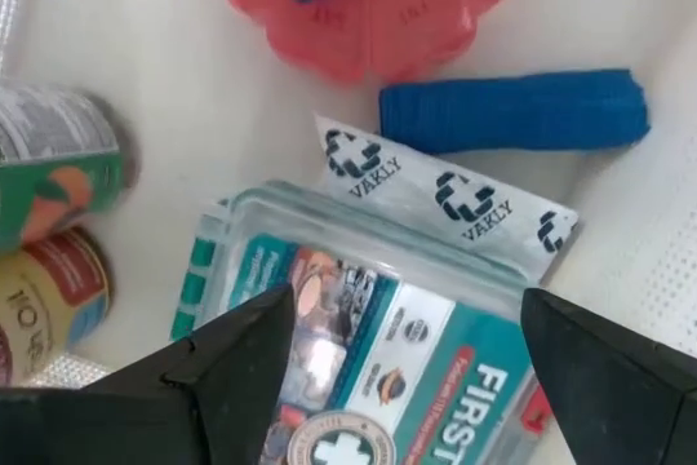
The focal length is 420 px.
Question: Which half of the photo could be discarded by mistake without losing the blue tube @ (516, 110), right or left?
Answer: Left.

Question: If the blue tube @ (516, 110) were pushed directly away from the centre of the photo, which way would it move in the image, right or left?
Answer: Right.

